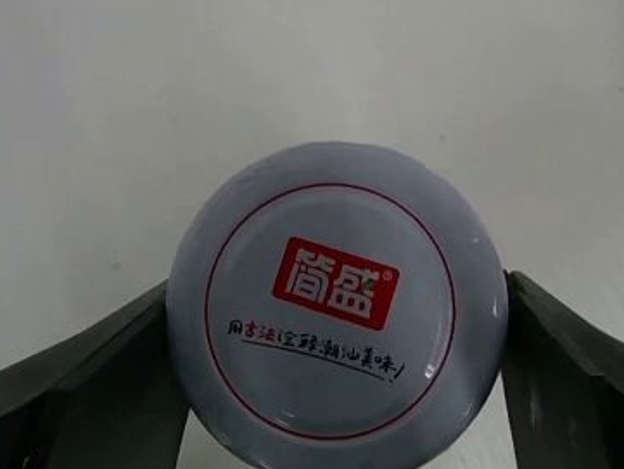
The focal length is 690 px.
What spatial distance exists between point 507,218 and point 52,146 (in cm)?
18.8

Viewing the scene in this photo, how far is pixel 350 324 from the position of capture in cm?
11.5

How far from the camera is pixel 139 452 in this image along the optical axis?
11.2cm

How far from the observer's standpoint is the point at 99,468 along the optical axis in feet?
0.320

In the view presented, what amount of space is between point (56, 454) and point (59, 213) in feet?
0.721

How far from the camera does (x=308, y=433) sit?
0.115 metres

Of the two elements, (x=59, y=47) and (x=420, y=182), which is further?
(x=59, y=47)

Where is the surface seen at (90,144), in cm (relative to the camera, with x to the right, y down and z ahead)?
(-9.1, -3.8, 29.0)

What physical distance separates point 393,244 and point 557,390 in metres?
0.035

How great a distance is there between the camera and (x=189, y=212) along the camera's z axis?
0.276 m

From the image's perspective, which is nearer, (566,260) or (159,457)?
(159,457)

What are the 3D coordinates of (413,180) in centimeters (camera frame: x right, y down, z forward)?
(1.8, -0.9, 11.8)

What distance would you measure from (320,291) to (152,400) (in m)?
0.033

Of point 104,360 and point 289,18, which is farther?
point 289,18

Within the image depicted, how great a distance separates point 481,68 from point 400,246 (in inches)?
6.40

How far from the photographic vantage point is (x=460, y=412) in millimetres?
114

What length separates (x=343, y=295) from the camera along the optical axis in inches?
4.55

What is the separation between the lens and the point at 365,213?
0.380 feet

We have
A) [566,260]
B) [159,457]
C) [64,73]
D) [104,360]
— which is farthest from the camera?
[64,73]

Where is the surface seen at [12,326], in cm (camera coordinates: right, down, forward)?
(-12.0, 3.7, 28.9)

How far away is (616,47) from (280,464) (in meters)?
0.205

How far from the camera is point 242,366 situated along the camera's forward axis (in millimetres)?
117

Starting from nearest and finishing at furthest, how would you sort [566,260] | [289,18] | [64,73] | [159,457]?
[159,457] < [566,260] < [289,18] < [64,73]
